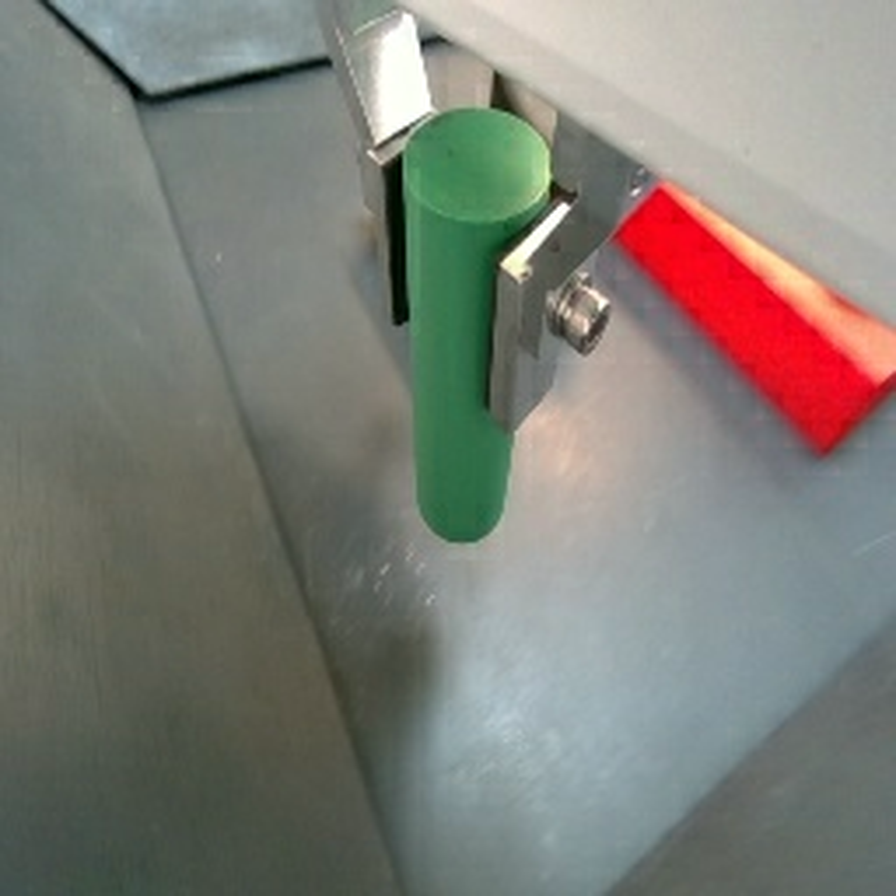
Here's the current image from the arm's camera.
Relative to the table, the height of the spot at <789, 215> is 20.3 cm.
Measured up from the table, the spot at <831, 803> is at 3.2 cm.
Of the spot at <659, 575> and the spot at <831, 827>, the spot at <659, 575> is lower.
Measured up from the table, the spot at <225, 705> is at 4.7 cm.
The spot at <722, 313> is 1.7 cm above the table.
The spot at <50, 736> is 8.3 cm above the table.
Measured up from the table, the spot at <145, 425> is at 4.9 cm.
